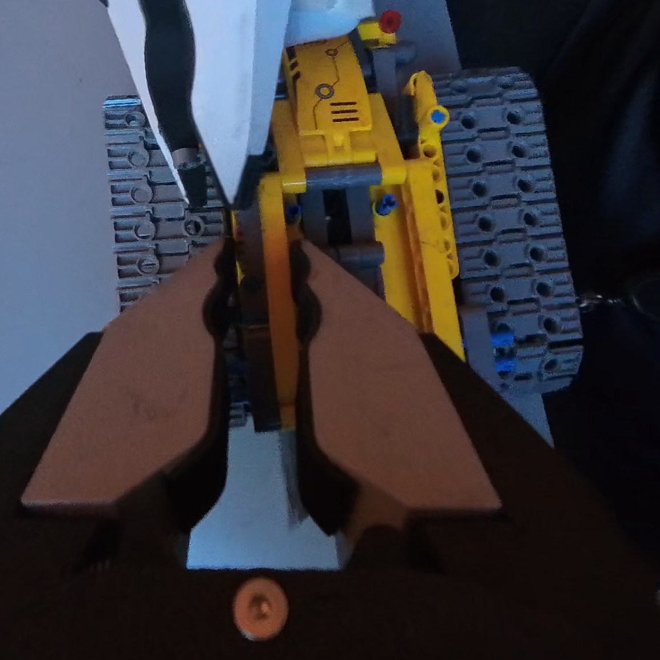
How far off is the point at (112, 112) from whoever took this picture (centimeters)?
The camera is 14.7 centimeters from the point at (112, 112).

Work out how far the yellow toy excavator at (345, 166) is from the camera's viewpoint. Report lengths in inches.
It's roughly 5.6 inches from the lens.

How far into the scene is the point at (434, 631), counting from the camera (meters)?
I'd say 0.054 meters.

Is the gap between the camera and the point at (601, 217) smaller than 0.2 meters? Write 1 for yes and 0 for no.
0

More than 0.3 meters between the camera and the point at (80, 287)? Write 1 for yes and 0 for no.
0

